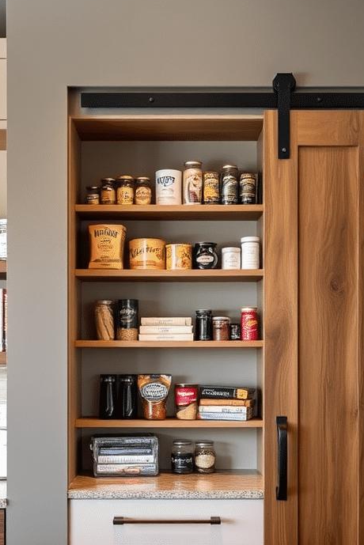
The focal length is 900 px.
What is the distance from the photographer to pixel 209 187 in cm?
348

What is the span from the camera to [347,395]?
3310 millimetres

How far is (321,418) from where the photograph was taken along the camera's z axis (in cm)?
329

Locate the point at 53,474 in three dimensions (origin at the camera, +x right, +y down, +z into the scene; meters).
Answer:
(-0.45, 0.71, 3.12)

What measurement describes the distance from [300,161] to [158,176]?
53 cm

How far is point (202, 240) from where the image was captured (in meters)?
3.69

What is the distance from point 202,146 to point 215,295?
60 cm

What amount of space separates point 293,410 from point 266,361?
0.67 feet

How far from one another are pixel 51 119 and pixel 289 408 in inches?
52.8

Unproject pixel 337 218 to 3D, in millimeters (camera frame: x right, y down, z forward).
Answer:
(567, -191, 3380)

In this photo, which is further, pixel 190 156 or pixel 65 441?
pixel 190 156

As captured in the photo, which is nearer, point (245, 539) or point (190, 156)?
point (245, 539)

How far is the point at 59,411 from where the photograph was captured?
125 inches

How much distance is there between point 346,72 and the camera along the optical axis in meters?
3.39

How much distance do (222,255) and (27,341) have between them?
2.72ft

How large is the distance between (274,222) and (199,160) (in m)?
0.52

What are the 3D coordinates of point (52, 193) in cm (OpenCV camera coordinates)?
(-46, -28, 325)

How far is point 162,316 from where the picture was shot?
3.64 metres

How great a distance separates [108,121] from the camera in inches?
132

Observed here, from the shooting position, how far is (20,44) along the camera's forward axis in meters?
3.33
